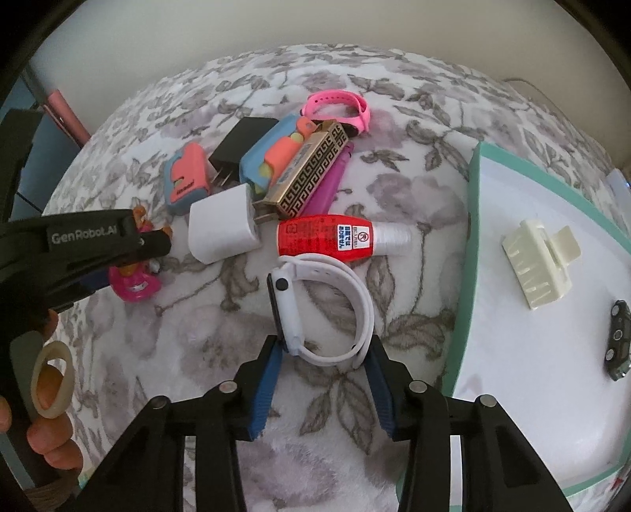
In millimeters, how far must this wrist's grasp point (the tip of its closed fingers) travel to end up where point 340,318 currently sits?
18

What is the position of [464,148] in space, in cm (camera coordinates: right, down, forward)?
(12.3, -11.0, 15.9)

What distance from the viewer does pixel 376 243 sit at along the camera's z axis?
13.3cm

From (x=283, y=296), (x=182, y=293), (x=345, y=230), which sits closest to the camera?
(x=283, y=296)

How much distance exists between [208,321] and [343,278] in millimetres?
90

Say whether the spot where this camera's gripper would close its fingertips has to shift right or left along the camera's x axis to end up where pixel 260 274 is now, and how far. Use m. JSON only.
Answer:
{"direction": "left", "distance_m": 0.038}

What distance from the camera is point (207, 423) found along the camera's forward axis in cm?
5.8

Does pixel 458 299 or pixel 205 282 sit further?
pixel 205 282

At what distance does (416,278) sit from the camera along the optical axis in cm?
13.5

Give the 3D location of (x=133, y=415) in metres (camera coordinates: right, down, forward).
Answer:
(-0.144, 0.107, 0.123)

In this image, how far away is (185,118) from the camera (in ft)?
0.71

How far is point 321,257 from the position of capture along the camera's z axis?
0.420ft

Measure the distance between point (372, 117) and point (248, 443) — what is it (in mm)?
262

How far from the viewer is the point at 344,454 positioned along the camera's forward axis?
0.11m

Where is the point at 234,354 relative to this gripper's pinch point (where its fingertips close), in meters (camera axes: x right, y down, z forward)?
(-0.052, 0.010, 0.004)

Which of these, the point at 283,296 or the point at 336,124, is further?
the point at 336,124

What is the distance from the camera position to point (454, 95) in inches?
7.66

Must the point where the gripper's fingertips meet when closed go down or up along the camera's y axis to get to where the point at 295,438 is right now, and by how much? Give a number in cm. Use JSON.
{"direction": "down", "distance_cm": 5.3}

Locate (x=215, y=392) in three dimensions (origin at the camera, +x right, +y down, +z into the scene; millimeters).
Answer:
(-37, 40, 73)

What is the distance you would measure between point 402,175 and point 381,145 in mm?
37

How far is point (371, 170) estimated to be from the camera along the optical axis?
16.5 centimetres

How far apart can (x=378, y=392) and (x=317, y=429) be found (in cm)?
5.1

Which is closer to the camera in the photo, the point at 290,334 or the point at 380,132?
the point at 290,334

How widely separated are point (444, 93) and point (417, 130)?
0.12 metres

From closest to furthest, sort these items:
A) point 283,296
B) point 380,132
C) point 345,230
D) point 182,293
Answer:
1. point 283,296
2. point 345,230
3. point 182,293
4. point 380,132

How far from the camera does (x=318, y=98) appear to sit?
0.18 meters

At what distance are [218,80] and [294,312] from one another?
1.366 feet
